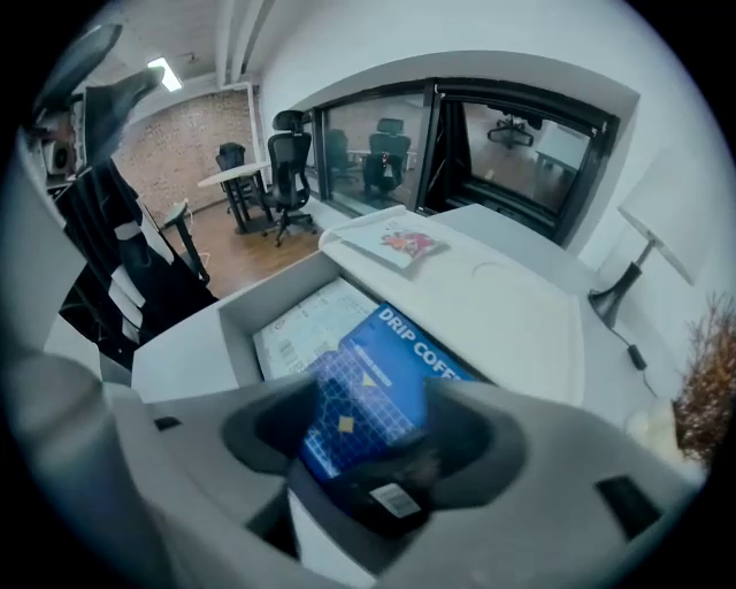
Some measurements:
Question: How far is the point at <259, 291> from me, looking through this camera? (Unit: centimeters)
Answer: 15.0cm.

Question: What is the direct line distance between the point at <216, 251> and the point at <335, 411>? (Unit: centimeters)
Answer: 228.7cm.

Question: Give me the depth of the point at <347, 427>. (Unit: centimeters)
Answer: 9.4cm.

